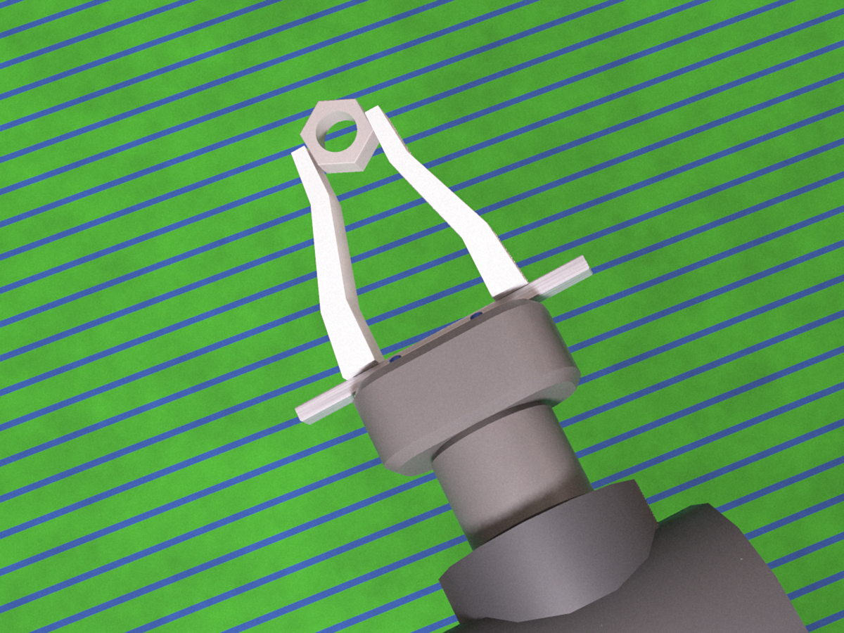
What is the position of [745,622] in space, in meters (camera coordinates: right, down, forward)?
(0.109, 0.103, 0.639)

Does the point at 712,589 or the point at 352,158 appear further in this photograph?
the point at 352,158

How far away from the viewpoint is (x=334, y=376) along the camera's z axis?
172.3cm

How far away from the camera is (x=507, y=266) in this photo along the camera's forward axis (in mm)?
705

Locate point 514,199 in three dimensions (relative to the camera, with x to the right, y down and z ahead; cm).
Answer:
(8.7, -11.0, 178.4)

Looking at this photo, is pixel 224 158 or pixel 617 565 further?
pixel 224 158

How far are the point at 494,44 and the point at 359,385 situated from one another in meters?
1.17

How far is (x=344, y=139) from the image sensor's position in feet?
5.91

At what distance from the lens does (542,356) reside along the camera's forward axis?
68.7cm

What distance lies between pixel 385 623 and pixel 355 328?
97.0 cm

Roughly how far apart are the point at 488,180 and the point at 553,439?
43.88 inches

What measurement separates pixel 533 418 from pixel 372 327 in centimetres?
105.4

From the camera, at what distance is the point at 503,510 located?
26.67 inches

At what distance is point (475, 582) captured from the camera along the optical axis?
26.30 inches

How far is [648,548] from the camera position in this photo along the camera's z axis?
66.7cm

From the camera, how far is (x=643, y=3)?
6.091 ft

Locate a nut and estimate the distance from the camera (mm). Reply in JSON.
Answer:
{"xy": [325, 121], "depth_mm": 742}

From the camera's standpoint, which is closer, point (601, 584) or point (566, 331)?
point (601, 584)
